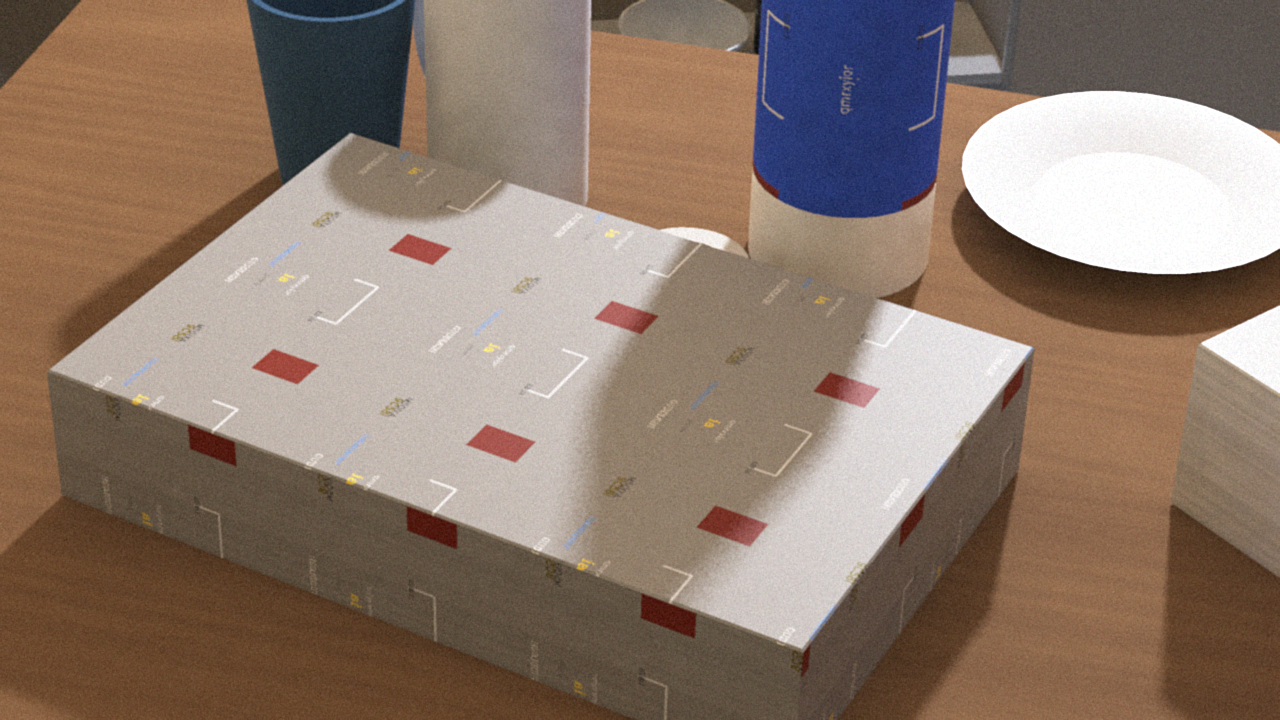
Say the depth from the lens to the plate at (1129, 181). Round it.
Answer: Approx. 47 inches.
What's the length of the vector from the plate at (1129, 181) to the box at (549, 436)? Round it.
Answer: Approx. 14 inches.
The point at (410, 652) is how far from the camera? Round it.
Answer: Approx. 37 inches.
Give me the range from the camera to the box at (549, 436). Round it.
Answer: Approx. 38 inches.
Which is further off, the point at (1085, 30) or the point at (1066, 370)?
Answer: The point at (1085, 30).
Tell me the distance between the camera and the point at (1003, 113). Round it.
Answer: Approx. 48 inches.
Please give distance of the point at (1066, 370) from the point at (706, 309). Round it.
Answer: Approx. 6 inches.
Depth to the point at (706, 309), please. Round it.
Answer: Approx. 40 inches.
